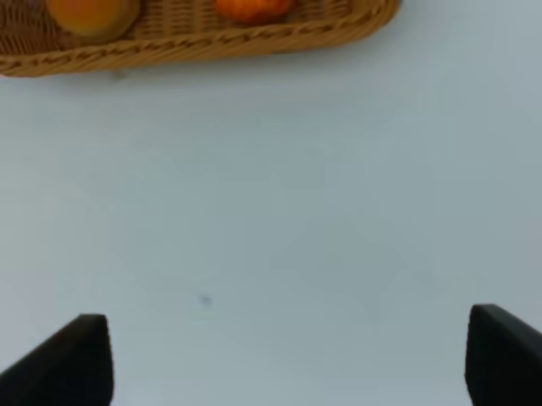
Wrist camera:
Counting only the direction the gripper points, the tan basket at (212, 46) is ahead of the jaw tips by 25.2 cm.
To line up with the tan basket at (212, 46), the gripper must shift left.
